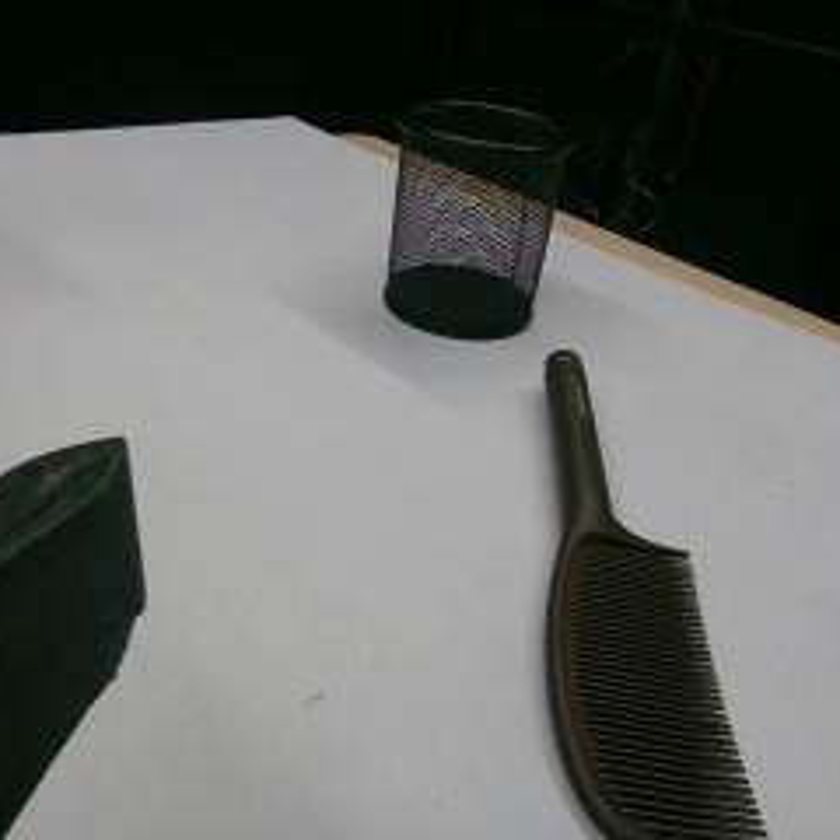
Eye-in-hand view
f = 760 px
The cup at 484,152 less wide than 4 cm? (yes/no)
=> No
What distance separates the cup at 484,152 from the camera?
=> Seen from the camera, the cup at 484,152 lies at a depth of 0.337 m.
